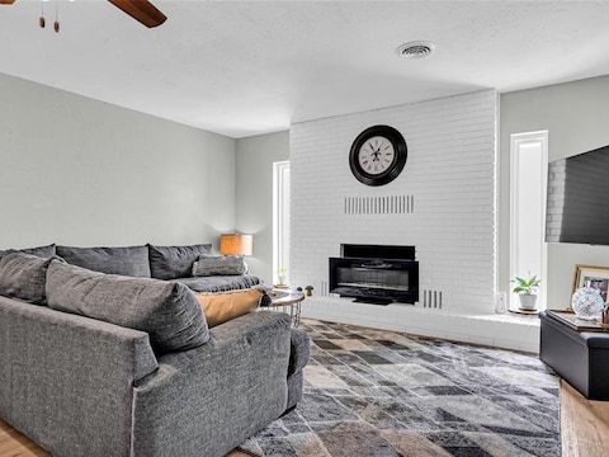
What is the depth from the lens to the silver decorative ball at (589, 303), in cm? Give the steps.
Edge pixels: (571, 303), (604, 303)
True size parallel to the image plane ~ 23.3 cm
Size in pixels = 604 - 571 = 33 px
Focal length ~ 410 px
Depth = focal length * true size / size in pixels = 410 * 23.3 / 33 = 289.5 cm
